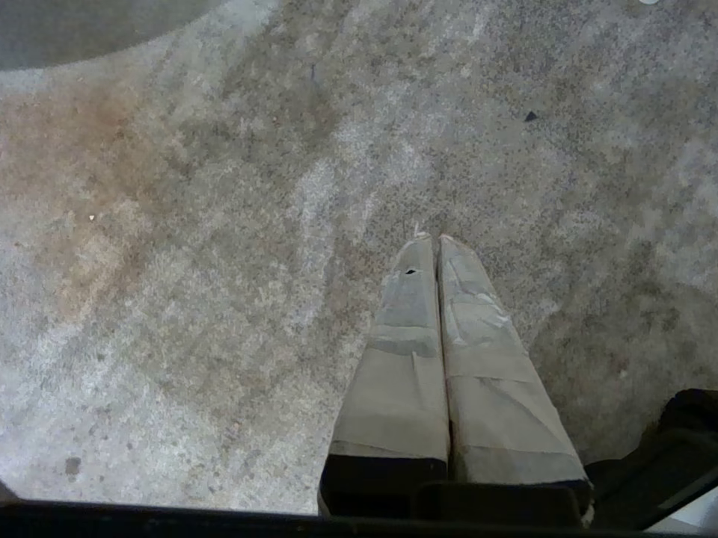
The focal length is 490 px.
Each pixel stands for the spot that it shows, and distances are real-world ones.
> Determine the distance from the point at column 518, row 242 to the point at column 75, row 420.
About 22.5 inches, straight-line.
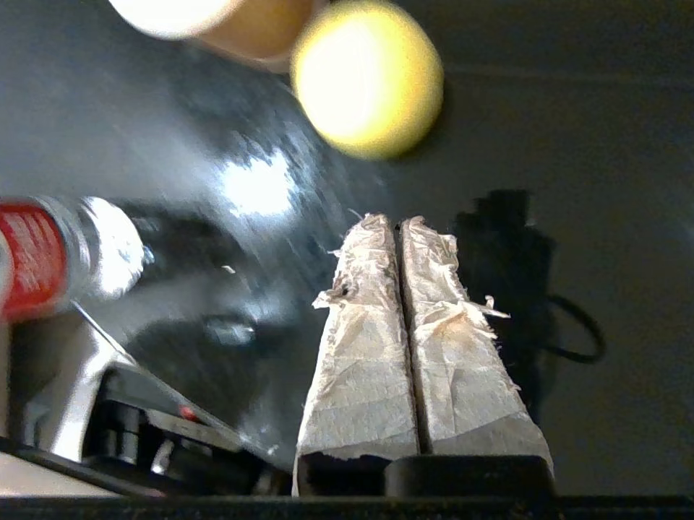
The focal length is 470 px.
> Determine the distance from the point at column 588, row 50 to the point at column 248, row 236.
About 8.4 inches, straight-line.
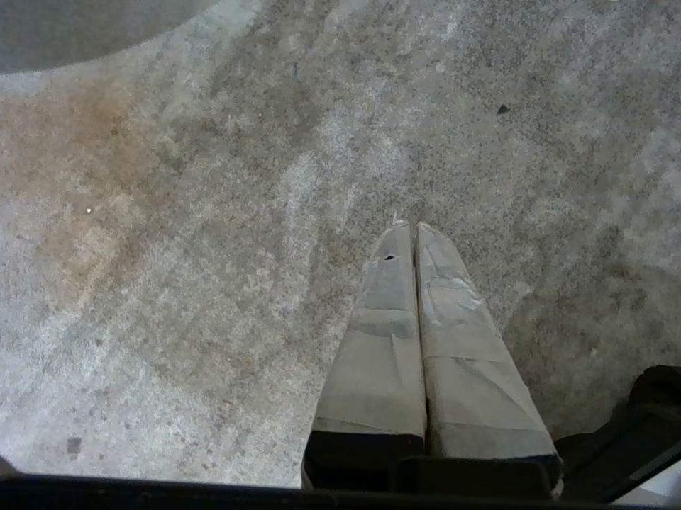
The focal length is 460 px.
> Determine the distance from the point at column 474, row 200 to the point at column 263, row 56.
About 12.3 inches, straight-line.
